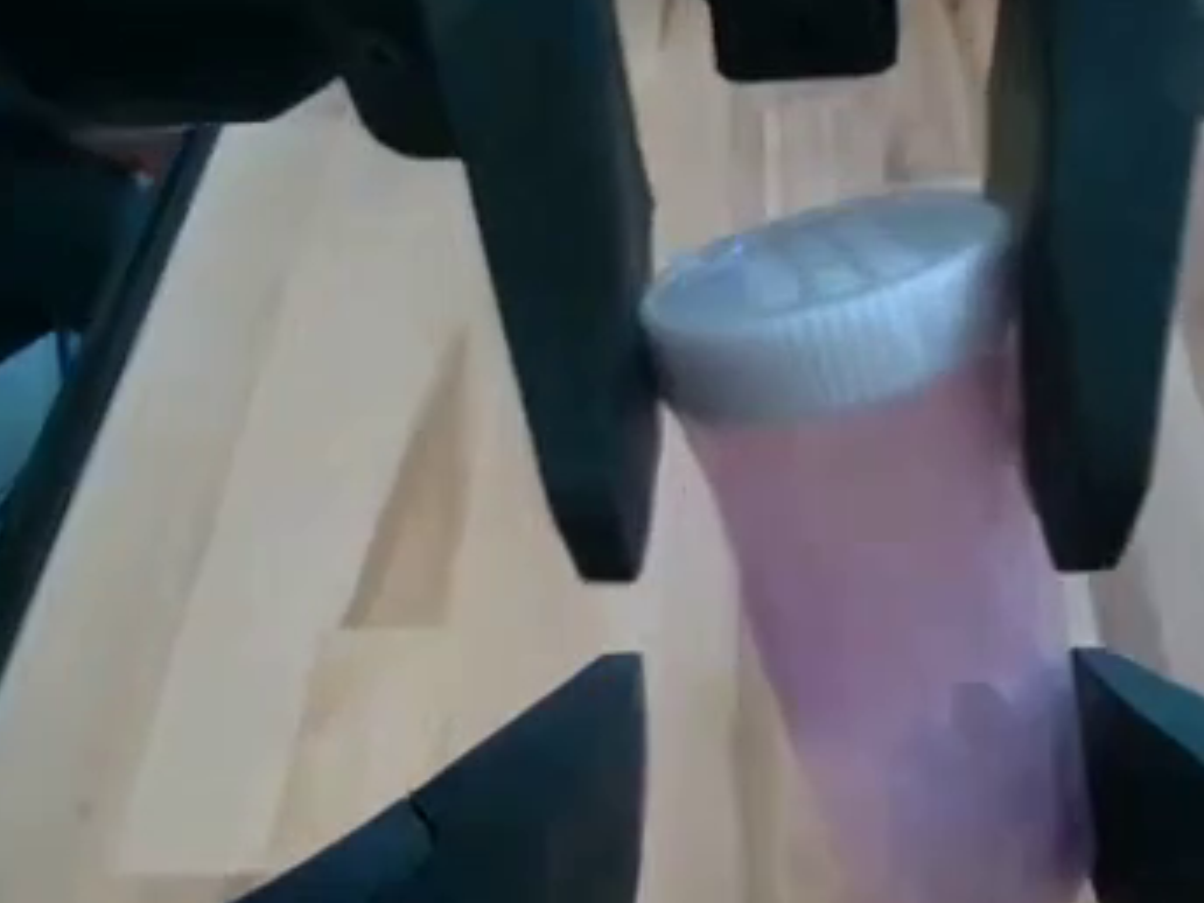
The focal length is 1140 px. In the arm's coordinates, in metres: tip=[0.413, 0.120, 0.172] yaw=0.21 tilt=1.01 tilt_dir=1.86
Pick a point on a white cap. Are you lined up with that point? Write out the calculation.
White cap: at (834, 309)
Where the gripper would land if it went straight down: (873, 692)
Offset right in the picture ≈ -0.001 m
Offset up in the picture ≈ 0.005 m
Picture right, in the arm's axes = (cos(yaw), sin(yaw)) = (cos(0.21), sin(0.21)) = (0.978, 0.208)
Picture up, in the arm's axes = (-sin(yaw), cos(yaw)) = (-0.208, 0.978)
Move = offset right · picture right + offset up · picture up = -0.001 · (0.978, 0.208) + 0.005 · (-0.208, 0.978) = (-0.002, 0.005) m
New position = tip + move = (0.413, 0.120) + (-0.002, 0.005) = (0.411, 0.125) m
Distance to move = √((-0.002)² + 0.005²) = 0.005 m
Lined up (within 0.02 m)? 0.005 < 0.02, so yes
